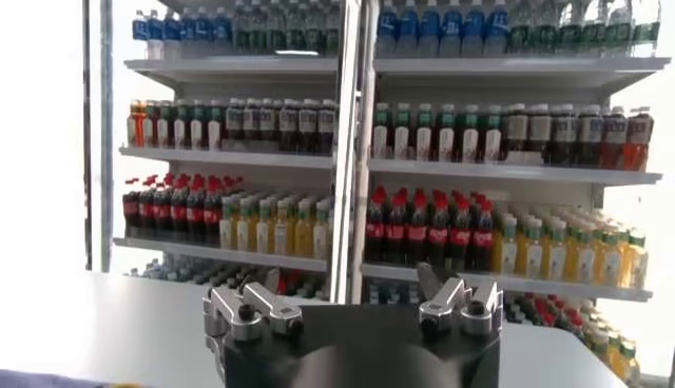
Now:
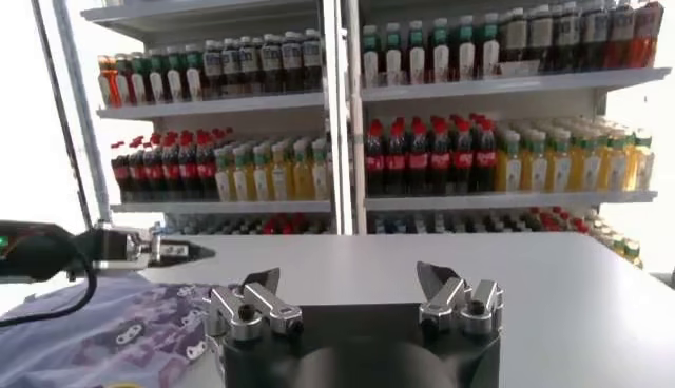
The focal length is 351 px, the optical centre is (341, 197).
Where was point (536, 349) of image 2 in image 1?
out of view
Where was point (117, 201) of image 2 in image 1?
[121, 235]
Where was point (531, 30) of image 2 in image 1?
[531, 124]
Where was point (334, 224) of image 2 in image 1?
[329, 283]
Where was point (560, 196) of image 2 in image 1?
[555, 285]
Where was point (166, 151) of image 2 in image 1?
[176, 192]
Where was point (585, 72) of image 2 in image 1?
[582, 168]
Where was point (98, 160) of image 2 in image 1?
[110, 193]
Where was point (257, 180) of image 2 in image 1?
[259, 232]
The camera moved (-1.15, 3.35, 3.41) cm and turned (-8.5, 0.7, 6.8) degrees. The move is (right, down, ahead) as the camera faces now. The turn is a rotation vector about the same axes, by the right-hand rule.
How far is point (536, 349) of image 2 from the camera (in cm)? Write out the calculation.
In image 1: out of view, so can't triangulate
Depth by eye ≈ 35.3 cm
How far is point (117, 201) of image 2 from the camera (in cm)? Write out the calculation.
In image 1: (121, 235)
Lens distortion: small
Corrected for the turn = (121, 235) rotated by (8.5, -0.7, -6.8) degrees = (120, 209)
Disparity in y = 209 − 201 = 8 px, too small to triangulate
Depth by eye ≈ 135.4 cm
